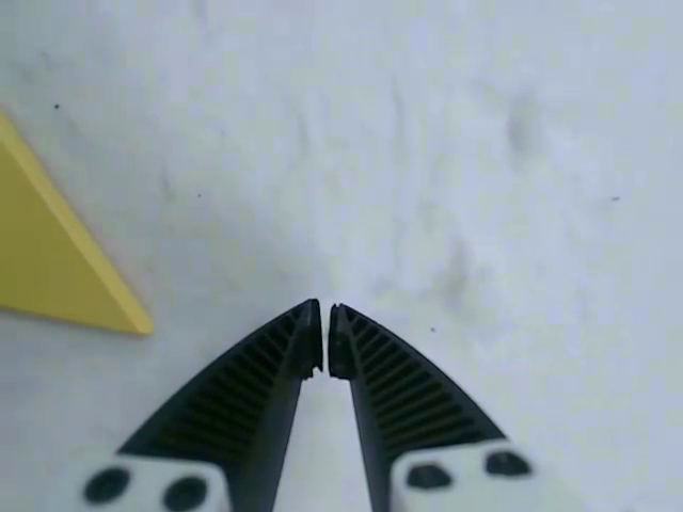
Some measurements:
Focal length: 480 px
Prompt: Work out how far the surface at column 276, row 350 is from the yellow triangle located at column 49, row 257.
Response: About 6.7cm.

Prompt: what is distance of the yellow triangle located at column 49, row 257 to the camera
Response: About 12.6cm.

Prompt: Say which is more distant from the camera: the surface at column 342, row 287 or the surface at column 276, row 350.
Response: The surface at column 342, row 287.

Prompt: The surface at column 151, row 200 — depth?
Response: About 12.9cm.

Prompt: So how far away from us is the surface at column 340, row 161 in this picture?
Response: About 13.1cm.

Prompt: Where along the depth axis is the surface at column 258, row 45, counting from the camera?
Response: About 12.6cm.

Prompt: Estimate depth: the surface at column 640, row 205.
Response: About 13.9cm.

